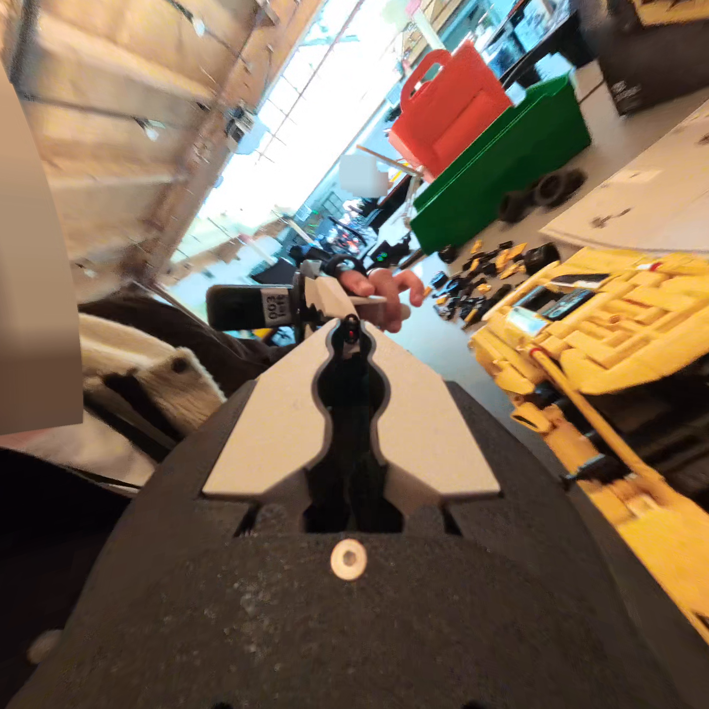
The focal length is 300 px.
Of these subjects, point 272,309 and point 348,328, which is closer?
point 348,328

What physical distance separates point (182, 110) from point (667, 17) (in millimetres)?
5219

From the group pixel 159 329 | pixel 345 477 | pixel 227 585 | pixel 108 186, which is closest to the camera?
pixel 227 585

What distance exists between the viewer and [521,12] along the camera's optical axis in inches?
118.05

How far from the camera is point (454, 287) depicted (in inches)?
17.03

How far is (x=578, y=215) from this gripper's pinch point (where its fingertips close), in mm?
334

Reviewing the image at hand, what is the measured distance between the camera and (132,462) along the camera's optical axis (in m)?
0.294

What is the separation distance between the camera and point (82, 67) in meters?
2.626

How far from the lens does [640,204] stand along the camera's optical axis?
0.896 feet

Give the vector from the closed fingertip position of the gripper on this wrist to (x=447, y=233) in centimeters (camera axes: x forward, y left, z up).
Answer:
(39.6, -17.2, 20.8)

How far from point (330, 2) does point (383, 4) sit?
83.0 centimetres

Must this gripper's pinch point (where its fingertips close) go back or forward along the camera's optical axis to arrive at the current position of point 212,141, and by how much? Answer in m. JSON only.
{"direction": "forward", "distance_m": 4.087}

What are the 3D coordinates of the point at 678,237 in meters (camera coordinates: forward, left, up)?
(0.213, -0.232, 0.084)

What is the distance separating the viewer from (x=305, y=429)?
3.07 inches

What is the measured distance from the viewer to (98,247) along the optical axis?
4021 mm

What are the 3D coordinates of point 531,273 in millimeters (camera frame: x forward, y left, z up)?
(310, -184, 84)

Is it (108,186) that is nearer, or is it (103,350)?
(103,350)

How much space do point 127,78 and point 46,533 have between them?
4546 millimetres

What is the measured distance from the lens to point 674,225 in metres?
0.226

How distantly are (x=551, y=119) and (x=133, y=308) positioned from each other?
0.637 meters

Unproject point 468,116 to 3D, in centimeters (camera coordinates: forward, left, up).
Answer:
(88.7, -33.9, 70.9)

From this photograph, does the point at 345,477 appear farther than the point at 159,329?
No

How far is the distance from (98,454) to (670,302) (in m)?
0.420

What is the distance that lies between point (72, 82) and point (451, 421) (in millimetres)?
4353

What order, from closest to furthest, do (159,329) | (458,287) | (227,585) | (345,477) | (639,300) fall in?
(227,585)
(639,300)
(345,477)
(159,329)
(458,287)

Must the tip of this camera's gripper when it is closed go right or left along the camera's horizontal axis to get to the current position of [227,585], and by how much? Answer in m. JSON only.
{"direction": "left", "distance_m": 0.019}

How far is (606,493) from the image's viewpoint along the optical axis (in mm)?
117
